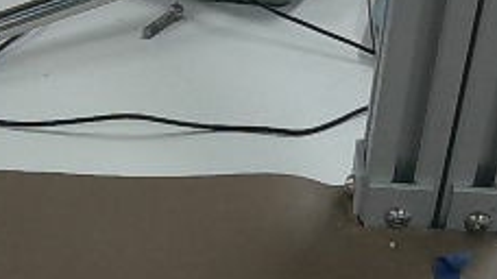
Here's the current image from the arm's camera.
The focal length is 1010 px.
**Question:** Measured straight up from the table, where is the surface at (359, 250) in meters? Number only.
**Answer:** 0.000

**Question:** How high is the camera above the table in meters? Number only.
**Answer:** 0.277

